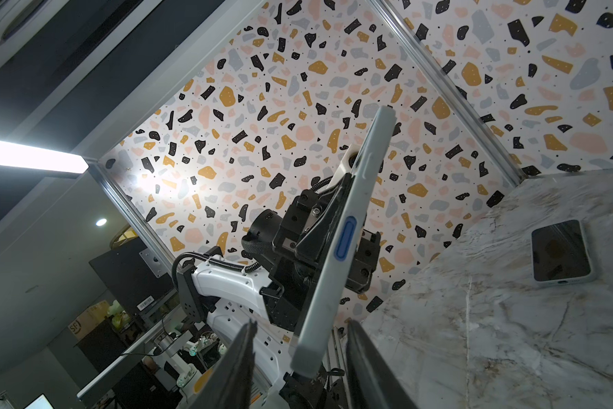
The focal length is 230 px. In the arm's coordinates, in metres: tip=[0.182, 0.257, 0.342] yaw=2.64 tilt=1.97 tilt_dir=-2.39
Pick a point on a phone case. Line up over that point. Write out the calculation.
Phone case: at (326, 269)
Where the gripper would land: (303, 340)
Gap right in the picture ≈ 0.024 m
Gap up in the picture ≈ 0.006 m
Picture right, in the arm's axes = (cos(yaw), sin(yaw)) = (cos(2.64), sin(2.64)) = (-0.877, 0.481)
Picture up, in the arm's axes = (-sin(yaw), cos(yaw)) = (-0.481, -0.877)
Move = gap right · picture right + gap up · picture up = 0.024 · (-0.877, 0.481) + 0.006 · (-0.481, -0.877) = (-0.024, 0.006) m
Target = tip + move = (0.182, 0.257) + (-0.024, 0.006) = (0.158, 0.263) m
Length of the move = √((-0.024)² + 0.006²) = 0.025 m
Already lined up (within 0.02 m)? 0.025 ≥ 0.02, so no
